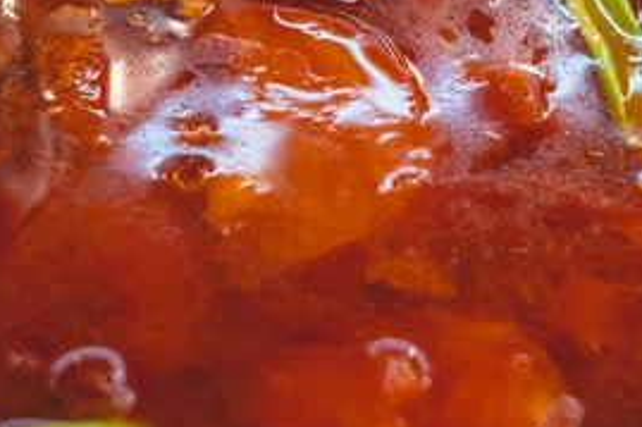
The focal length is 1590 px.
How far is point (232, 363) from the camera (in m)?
0.197
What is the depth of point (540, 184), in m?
0.216
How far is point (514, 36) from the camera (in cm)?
23.3
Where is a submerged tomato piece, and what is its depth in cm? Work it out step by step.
Pixel: (311, 137)
Endpoints: (287, 268), (330, 15)
Size in the image = sqrt((330 - 287)**2 + (268 - 15)**2) = 257 px
True size ~ 3.5 cm
Depth = focal length * true size / size in the image = 1590 * 3.5 / 257 = 21.7 cm
